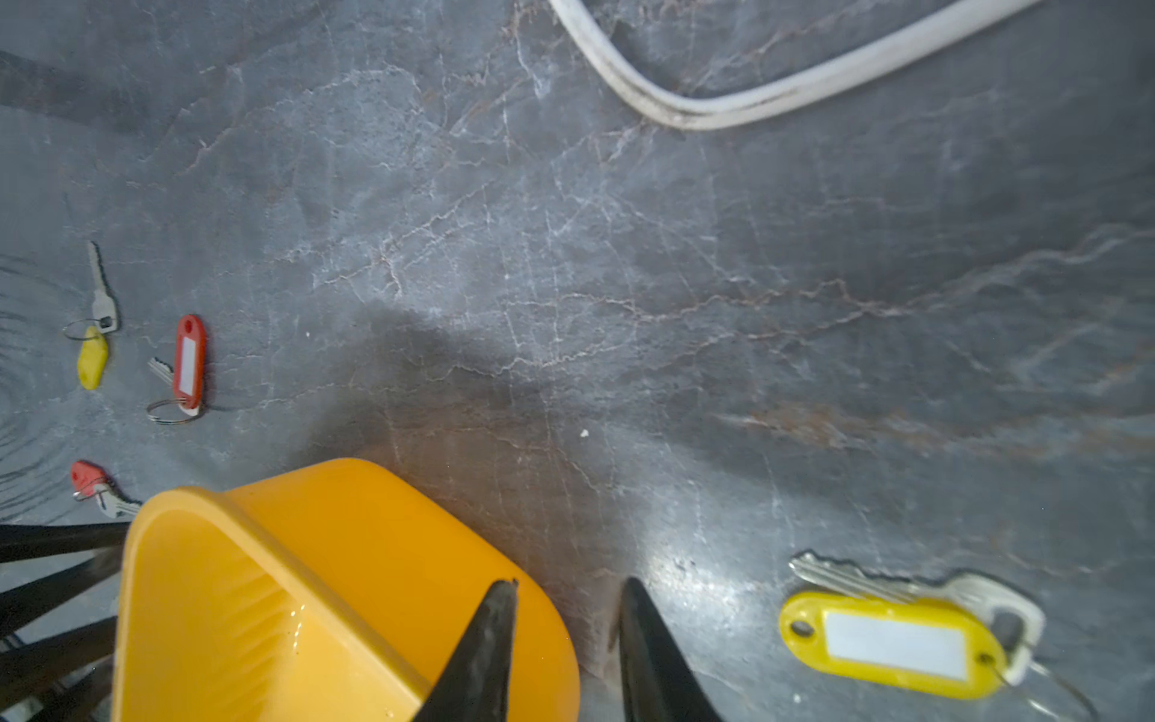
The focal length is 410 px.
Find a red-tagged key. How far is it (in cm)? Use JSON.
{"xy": [190, 332], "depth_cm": 21.8}
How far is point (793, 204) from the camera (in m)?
0.108
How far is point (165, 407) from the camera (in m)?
0.239
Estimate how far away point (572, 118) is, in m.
0.127
